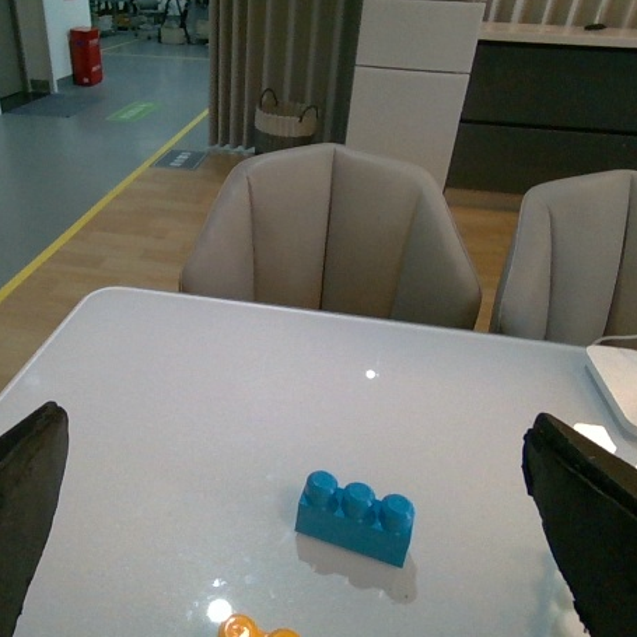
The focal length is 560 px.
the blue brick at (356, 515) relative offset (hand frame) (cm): right: 8.3, down: 29.8, forward: 22.7
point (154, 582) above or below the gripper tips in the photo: below
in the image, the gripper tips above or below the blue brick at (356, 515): above
